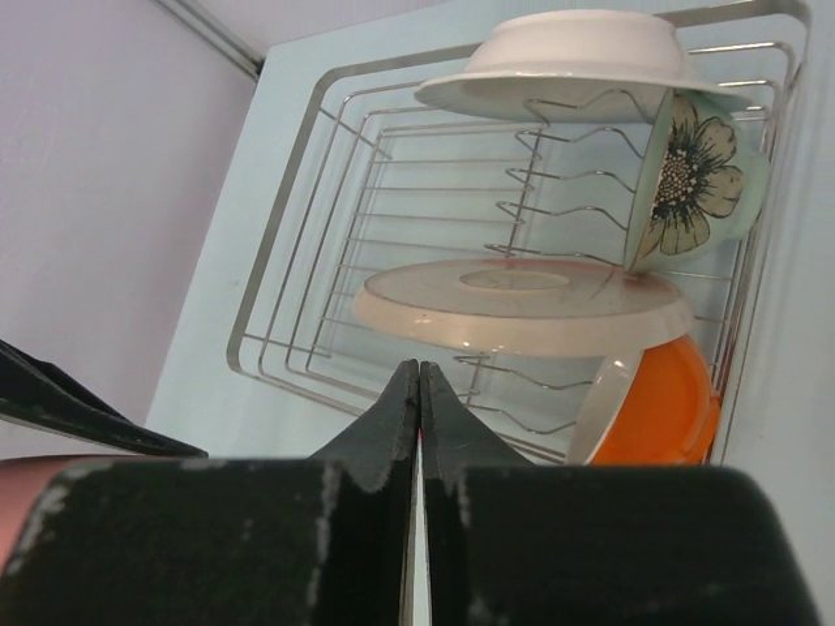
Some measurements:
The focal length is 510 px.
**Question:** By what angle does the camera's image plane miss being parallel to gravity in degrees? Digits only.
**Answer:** 53

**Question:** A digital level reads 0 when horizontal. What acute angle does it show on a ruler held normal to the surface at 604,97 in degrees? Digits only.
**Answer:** 5

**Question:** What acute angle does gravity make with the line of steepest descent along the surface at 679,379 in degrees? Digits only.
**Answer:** 32

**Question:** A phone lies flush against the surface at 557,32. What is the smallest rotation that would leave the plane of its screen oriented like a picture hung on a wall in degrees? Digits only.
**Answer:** 73

